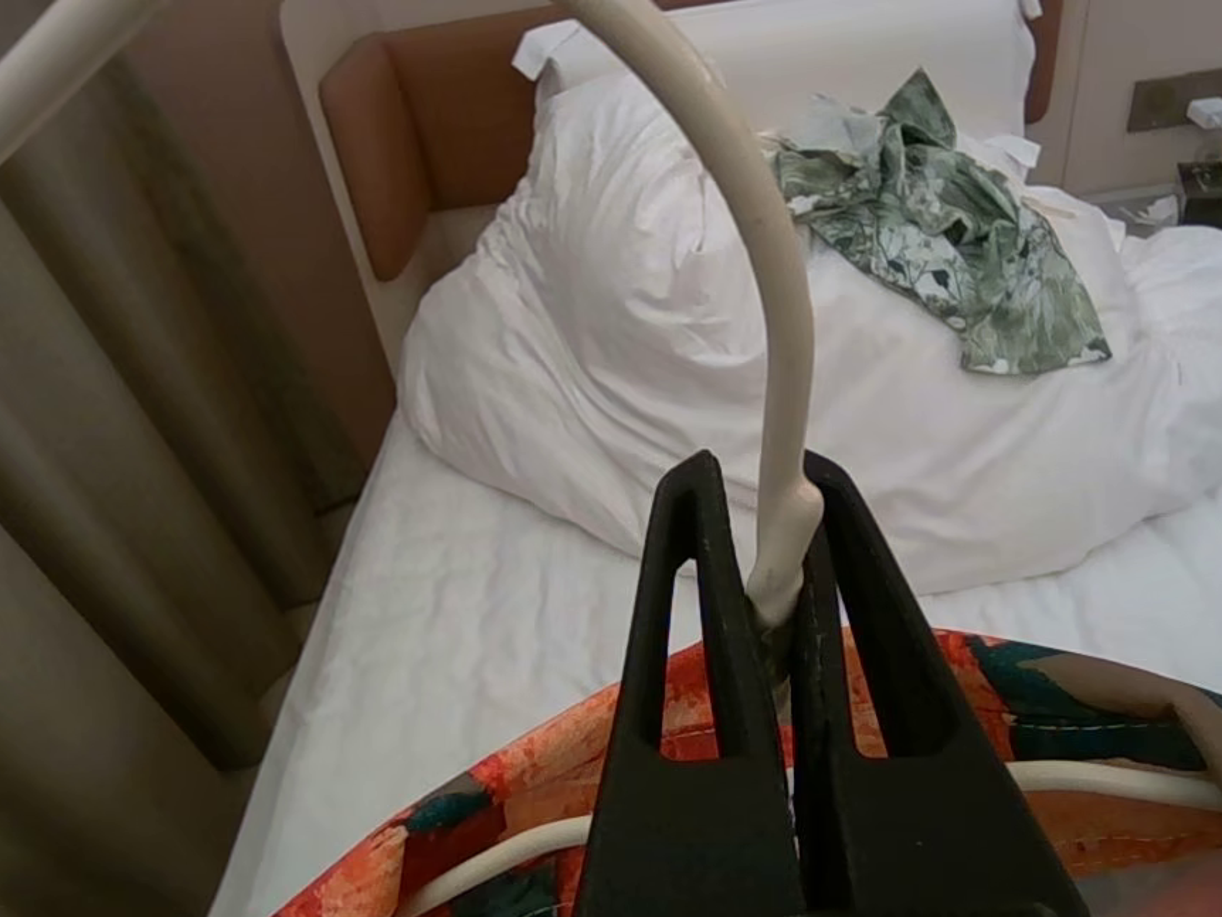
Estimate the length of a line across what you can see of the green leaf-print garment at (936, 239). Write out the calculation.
Real span: about 35.4 cm
Opposite edges: (838, 121), (1046, 372)
Span in the image = sqrt((1046 - 838)^2 + (372 - 121)^2) = 326 px
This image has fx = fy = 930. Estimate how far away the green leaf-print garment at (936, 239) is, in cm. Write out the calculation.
Distance = focal length * real span / span in the image = 930 * 35.4 / 326 = 101.0 cm
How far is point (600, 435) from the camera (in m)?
1.064
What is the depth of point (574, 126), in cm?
102.5
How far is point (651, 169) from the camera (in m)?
0.937
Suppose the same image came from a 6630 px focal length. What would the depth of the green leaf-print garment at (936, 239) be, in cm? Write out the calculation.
Distance = focal length * real span / span in the image = 6630 * 35.4 / 326 = 719.9 cm
